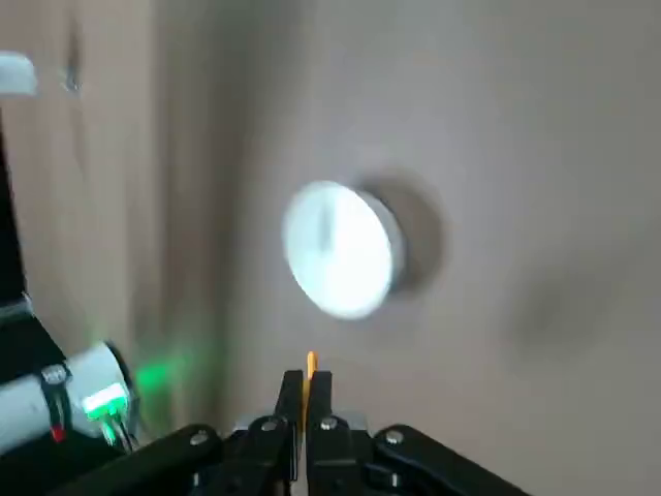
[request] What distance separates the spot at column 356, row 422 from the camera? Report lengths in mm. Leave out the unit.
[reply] 358
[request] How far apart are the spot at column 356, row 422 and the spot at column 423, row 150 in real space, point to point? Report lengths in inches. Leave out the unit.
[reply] 9.7
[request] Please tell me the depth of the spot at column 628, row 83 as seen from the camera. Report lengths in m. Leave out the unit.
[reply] 0.246
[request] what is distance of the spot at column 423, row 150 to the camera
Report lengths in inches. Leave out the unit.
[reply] 13.3
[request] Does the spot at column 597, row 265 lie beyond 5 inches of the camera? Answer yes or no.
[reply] Yes.
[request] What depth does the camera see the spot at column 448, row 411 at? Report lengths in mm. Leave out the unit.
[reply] 381
